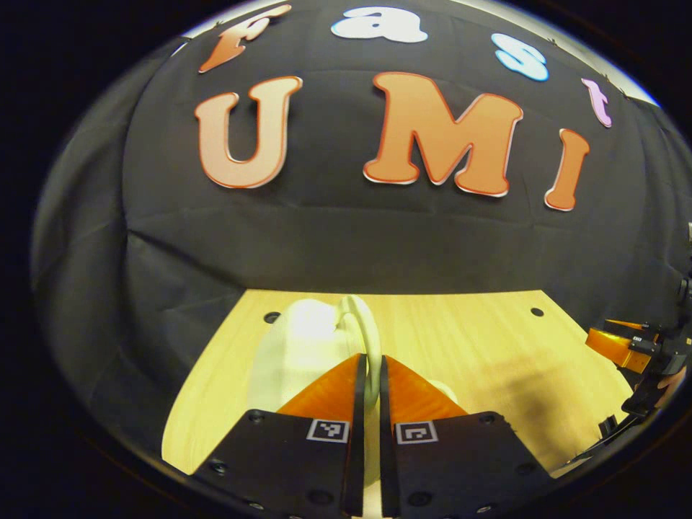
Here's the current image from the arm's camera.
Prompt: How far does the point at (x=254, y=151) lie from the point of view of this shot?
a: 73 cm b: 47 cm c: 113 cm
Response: b: 47 cm

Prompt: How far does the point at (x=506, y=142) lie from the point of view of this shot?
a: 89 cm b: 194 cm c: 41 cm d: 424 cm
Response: c: 41 cm

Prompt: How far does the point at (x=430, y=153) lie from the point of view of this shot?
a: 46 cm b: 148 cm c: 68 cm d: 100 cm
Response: a: 46 cm

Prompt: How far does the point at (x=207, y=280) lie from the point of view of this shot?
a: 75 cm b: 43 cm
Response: a: 75 cm

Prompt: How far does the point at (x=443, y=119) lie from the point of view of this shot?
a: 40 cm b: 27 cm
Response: a: 40 cm

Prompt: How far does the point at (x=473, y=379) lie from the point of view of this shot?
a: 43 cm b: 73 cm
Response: a: 43 cm

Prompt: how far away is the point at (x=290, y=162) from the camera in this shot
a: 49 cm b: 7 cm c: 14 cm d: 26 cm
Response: a: 49 cm

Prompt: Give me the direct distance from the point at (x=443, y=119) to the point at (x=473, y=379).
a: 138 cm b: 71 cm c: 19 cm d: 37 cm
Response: b: 71 cm

